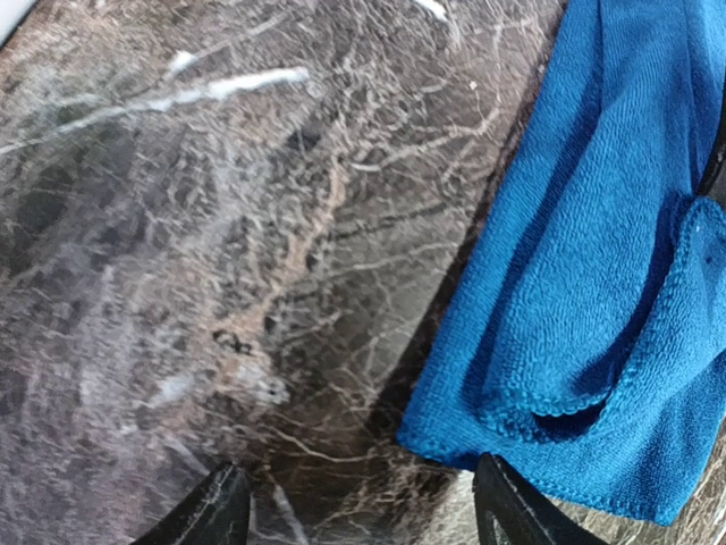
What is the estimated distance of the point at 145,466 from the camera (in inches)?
3.68

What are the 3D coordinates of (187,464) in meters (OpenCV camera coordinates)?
(-0.047, 0.054, 0.095)

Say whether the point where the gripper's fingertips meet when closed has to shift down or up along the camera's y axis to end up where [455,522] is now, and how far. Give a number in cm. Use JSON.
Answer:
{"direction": "down", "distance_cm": 2.4}

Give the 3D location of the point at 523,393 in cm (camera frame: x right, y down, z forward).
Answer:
(4.2, 3.0, 8.7)

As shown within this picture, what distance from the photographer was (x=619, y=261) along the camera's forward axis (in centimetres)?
9.4

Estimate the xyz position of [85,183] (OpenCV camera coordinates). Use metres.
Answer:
(-0.082, -0.028, 0.097)

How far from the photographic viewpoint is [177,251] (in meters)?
0.10

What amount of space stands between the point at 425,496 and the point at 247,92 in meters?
0.13

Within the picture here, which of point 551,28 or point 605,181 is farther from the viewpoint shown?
point 551,28

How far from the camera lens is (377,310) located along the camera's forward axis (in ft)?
0.34

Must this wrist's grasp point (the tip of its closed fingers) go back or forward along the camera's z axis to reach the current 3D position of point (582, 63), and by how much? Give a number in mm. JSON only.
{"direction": "forward", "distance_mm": 18}

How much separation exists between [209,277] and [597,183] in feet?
0.38

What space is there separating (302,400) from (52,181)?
104 mm

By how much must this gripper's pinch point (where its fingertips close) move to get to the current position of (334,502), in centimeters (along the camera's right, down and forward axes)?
(-0.8, 1.2, 0.6)

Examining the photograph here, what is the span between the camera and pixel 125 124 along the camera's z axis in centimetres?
10.0

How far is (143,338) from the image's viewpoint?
96mm

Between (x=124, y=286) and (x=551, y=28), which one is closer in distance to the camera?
(x=124, y=286)

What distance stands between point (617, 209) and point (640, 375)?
4.8cm

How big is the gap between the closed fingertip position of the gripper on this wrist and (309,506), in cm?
2.1

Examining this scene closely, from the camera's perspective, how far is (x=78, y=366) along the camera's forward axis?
0.09 meters

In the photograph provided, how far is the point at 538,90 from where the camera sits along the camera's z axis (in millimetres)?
115

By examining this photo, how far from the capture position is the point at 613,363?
0.09 m

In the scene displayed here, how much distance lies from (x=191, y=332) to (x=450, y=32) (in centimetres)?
12.6

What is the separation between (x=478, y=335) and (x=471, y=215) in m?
0.04
